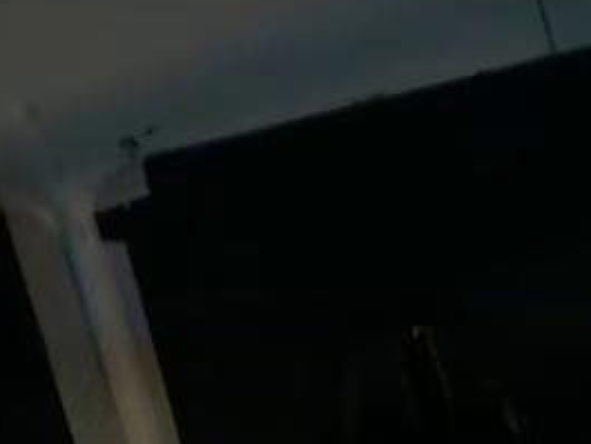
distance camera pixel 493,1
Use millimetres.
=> 621 millimetres
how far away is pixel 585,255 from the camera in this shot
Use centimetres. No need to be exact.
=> 60 centimetres
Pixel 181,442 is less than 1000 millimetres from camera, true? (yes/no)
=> Yes
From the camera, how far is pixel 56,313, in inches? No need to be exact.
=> 24 inches
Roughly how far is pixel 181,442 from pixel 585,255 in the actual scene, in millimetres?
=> 301 millimetres
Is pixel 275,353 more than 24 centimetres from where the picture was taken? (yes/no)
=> Yes
